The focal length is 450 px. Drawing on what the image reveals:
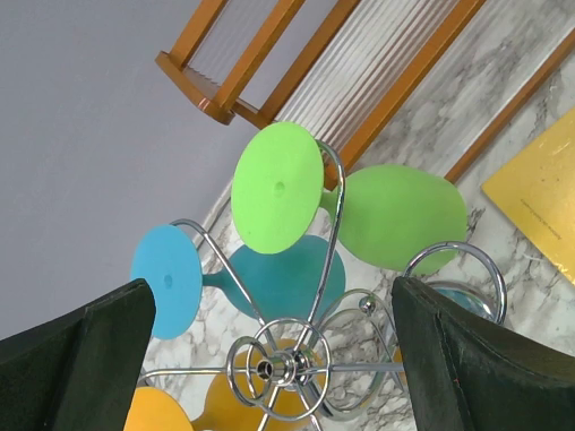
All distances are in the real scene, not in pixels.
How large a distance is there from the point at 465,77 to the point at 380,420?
0.434 meters

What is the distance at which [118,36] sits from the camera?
524 mm

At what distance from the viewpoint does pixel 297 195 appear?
24.1cm

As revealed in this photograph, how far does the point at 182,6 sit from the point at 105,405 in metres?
0.543

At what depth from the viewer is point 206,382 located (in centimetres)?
69.8

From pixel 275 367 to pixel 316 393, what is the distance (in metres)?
0.032

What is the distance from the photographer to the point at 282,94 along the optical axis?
0.506 m

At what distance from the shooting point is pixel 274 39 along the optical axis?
349 millimetres

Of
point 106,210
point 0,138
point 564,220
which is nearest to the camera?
point 564,220

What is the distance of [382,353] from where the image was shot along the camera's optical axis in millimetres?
542

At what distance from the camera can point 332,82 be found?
670mm

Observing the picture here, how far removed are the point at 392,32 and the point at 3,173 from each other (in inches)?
21.02

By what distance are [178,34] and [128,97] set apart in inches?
4.01

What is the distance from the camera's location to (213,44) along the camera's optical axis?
417mm

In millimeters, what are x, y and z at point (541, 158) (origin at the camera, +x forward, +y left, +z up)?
(470, -272, 61)

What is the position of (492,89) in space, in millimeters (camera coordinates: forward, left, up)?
(530, -246, 150)

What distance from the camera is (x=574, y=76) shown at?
48.1 centimetres

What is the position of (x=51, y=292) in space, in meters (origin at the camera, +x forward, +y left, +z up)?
(0.657, 0.351, -0.115)

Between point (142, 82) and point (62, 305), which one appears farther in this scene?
point (62, 305)

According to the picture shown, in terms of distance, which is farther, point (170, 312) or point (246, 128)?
point (246, 128)

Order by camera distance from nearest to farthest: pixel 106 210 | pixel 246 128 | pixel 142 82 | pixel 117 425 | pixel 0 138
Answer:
pixel 117 425 → pixel 0 138 → pixel 142 82 → pixel 106 210 → pixel 246 128

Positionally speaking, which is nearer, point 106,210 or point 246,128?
point 106,210

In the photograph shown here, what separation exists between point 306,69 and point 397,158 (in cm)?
17.4
